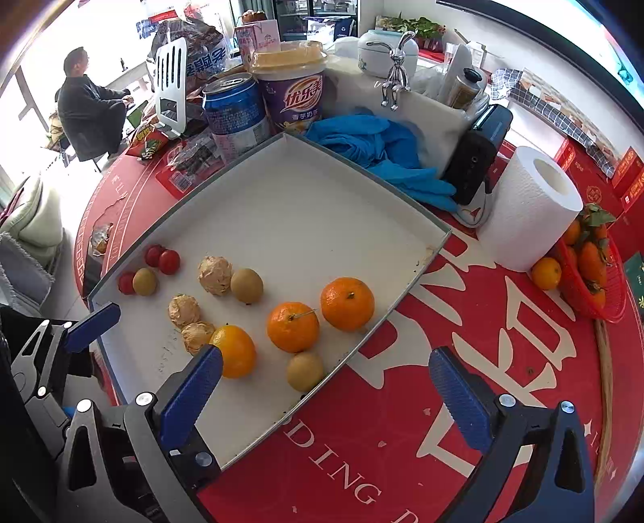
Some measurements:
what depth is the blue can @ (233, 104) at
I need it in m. around 0.181 metres
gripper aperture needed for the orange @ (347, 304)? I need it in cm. around 3.5 centimetres
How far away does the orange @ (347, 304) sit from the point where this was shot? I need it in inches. around 6.2 inches
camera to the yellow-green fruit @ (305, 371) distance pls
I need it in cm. around 14.8 centimetres
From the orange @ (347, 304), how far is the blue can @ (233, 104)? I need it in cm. around 20.6 centimetres
